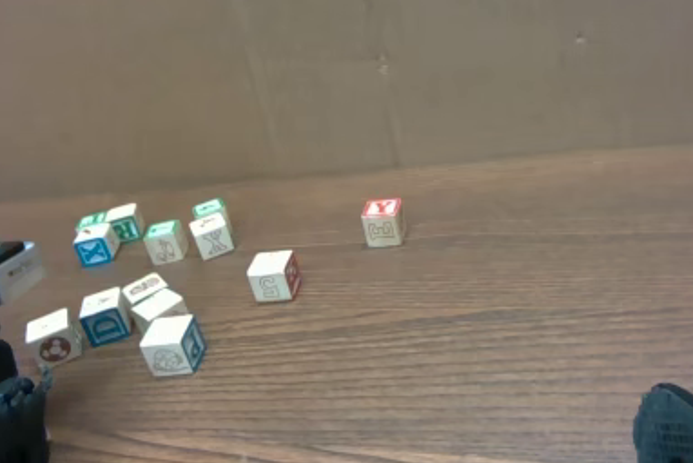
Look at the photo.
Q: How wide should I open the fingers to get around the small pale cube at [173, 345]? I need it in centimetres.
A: I'd say 4.2 centimetres.
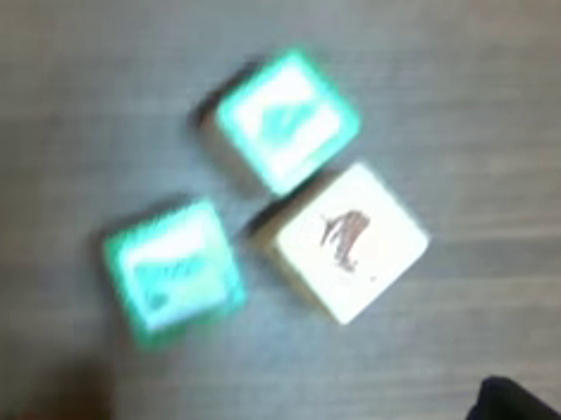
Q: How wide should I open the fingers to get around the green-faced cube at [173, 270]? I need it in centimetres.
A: I'd say 3.0 centimetres.
